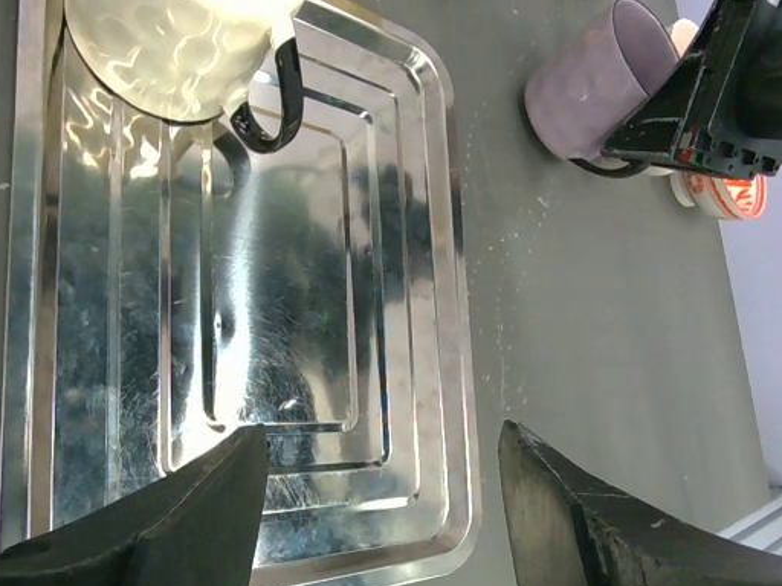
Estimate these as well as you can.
gripper lateral delta to the mug: Right by 14.8 cm
depth of the mug: 41.2 cm
